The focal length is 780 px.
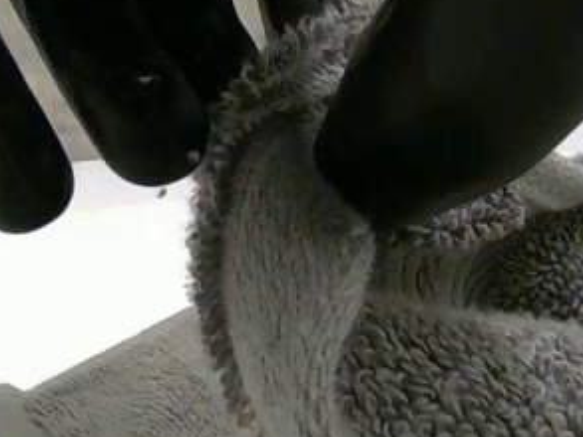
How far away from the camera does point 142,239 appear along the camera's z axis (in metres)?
0.46

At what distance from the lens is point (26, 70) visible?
2.025 ft

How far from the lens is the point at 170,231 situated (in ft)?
1.55

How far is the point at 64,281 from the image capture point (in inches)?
15.92

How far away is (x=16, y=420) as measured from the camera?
254 millimetres
